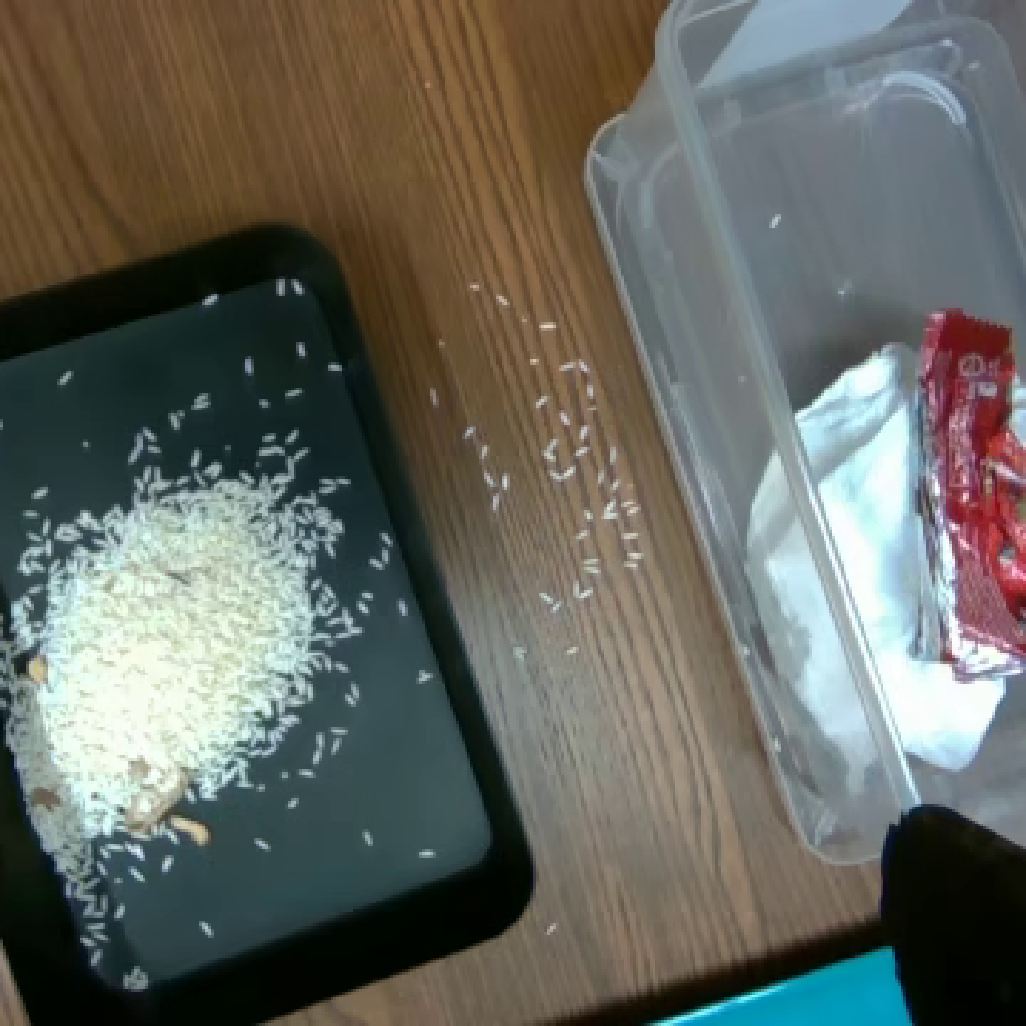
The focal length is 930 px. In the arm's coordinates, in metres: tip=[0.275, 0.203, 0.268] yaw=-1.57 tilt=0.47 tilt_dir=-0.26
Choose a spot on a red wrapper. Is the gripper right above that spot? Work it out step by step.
Red wrapper: pixel (1018, 602)
Spot straight below the gripper: (354, 597)
Gap right in the image: about 0.236 m
Gap up in the image: about 0.004 m
Image right, in the arm's axes = (cos(yaw), sin(yaw)) = (cos(-1.57), sin(-1.57)) = (0.001, -1.000)
Image up, in the arm's axes = (-sin(yaw), cos(yaw)) = (1.000, 0.001)
Move = gap right * image right + gap up * image up = 0.236 * (0.001, -1.000) + 0.004 * (1.000, 0.001) = (0.004, -0.236) m
New position = tip + move = (0.275, 0.203) + (0.004, -0.236) = (0.279, -0.033) m
Length of the move = sqrt(0.004^2 + (-0.236)^2) = 0.236 m
Lined up (within 0.02 m)? 0.236 >= 0.02, so no
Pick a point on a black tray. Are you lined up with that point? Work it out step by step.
Black tray: pixel (334, 910)
Spot straight below the gripper: (354, 597)
Gap right in the image: about -0.006 m
Gap up in the image: about -0.126 m
Image right, in the arm's axes = (cos(yaw), sin(yaw)) = (cos(-1.57), sin(-1.57)) = (0.001, -1.000)
Image up, in the arm's axes = (-sin(yaw), cos(yaw)) = (1.000, 0.001)
Move = gap right * image right + gap up * image up = -0.006 * (0.001, -1.000) + (-0.126) * (1.000, 0.001) = (-0.126, 0.006) m
New position = tip + move = (0.275, 0.203) + (-0.126, 0.006) = (0.149, 0.209) m
Length of the move = sqrt((-0.126)^2 + 0.006^2) = 0.126 m
Lined up (within 0.02 m)? 0.126 >= 0.02, so no
